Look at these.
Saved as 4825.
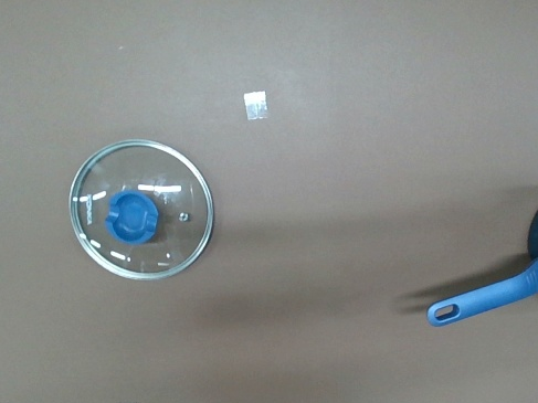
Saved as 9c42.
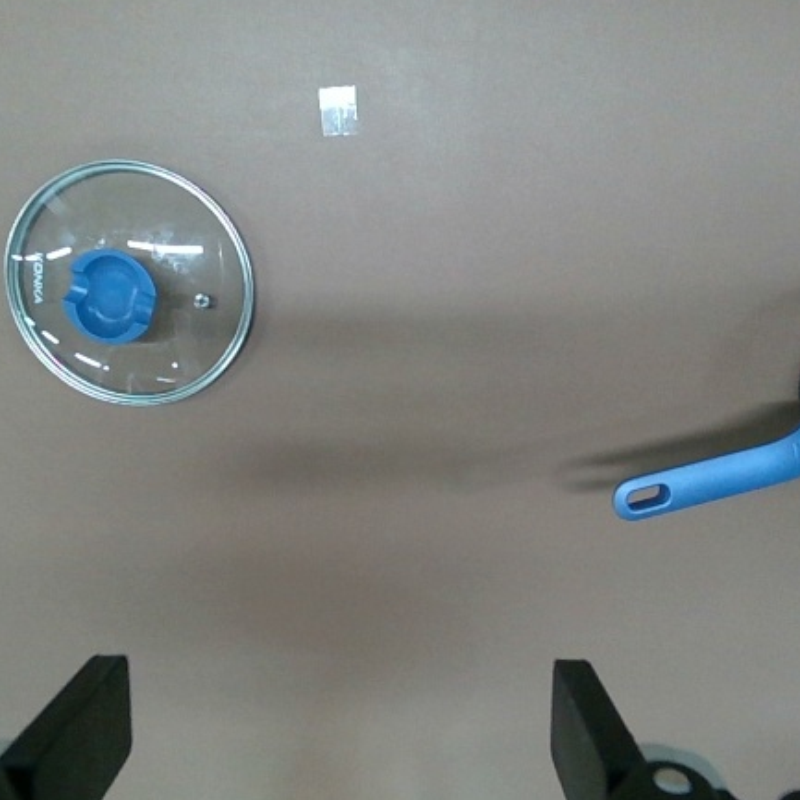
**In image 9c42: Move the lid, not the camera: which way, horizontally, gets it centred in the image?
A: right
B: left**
A

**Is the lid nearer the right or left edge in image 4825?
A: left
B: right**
A

